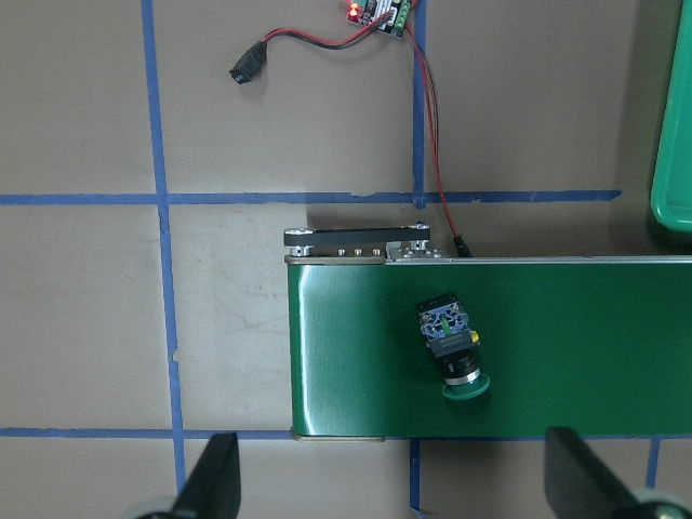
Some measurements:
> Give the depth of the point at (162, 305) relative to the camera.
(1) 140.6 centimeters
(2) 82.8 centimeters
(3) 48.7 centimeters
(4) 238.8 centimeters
3
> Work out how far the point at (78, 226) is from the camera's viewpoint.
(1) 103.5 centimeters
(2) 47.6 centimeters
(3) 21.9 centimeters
2
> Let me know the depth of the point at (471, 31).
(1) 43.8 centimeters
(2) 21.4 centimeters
1
